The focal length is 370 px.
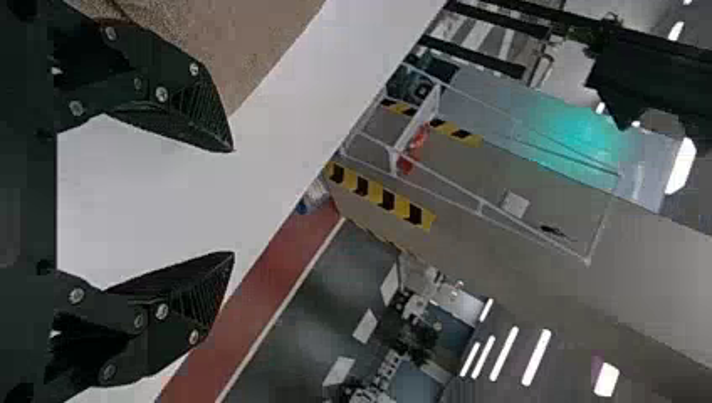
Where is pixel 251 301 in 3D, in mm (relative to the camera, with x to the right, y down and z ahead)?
(-738, 679, 2431)

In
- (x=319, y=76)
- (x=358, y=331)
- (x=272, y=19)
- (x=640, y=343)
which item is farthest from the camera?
(x=358, y=331)

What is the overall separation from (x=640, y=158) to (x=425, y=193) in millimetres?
1367

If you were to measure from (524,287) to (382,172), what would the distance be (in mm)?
1096

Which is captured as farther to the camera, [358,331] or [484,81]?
[358,331]

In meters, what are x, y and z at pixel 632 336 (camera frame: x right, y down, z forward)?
(1.388, 0.702, 1.851)

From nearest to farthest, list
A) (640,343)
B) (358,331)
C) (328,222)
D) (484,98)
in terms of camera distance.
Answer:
(640,343) < (484,98) < (328,222) < (358,331)

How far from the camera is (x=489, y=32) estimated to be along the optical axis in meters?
4.07

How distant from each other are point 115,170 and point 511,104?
261.0cm

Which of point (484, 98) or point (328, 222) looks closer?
point (484, 98)

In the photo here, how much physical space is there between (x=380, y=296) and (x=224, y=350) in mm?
4677

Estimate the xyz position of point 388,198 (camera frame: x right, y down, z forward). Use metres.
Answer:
(0.170, -0.006, 2.286)

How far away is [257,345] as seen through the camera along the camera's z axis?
2.86 m

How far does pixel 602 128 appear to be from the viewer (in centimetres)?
236.1

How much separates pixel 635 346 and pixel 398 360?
499.90 inches

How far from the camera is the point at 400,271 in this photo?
25.506ft

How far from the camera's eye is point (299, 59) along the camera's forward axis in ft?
1.41

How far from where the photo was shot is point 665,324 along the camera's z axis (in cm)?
176.6

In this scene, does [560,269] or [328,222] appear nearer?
[560,269]

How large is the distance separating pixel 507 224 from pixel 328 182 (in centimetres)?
118.0

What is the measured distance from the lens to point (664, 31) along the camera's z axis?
5679 mm

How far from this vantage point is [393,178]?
230.9 cm

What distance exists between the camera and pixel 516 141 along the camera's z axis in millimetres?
2384
